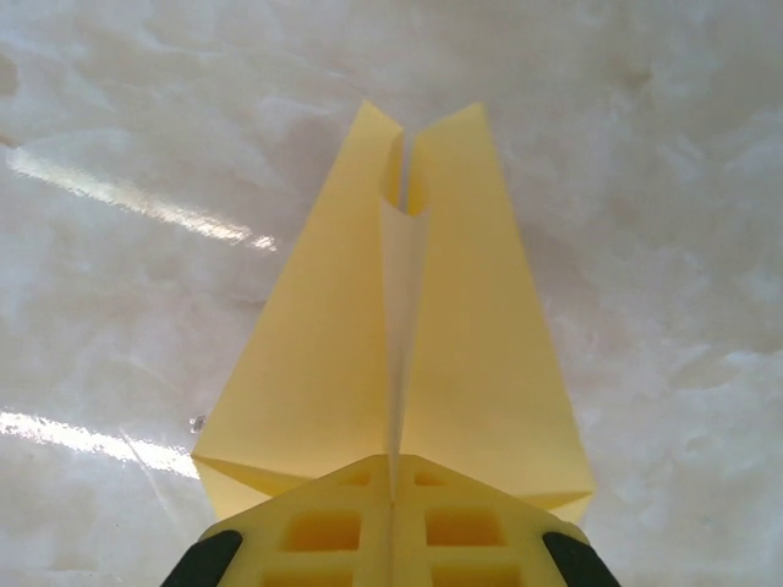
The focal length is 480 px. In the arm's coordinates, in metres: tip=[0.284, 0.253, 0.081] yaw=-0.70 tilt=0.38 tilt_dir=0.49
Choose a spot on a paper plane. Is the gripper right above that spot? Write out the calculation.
Paper plane: at (312, 355)
Where the gripper would land: (361, 379)
Gap right in the picture ≈ -0.016 m
Gap up in the picture ≈ 0.011 m
Picture right, in the arm's axes = (cos(yaw), sin(yaw)) = (cos(-0.70), sin(-0.70)) = (0.765, -0.644)
Picture up, in the arm's axes = (-sin(yaw), cos(yaw)) = (0.644, 0.765)
Move = gap right × picture right + gap up × picture up = -0.016 × (0.765, -0.644) + 0.011 × (0.644, 0.765) = (-0.005, 0.019) m
Target = tip + move = (0.284, 0.253) + (-0.005, 0.019) = (0.279, 0.272) m
Length of the move = √((-0.005)² + 0.019²) = 0.01965 m
Lined up (within 0.02 m)? 0.01965 < 0.02, so yes
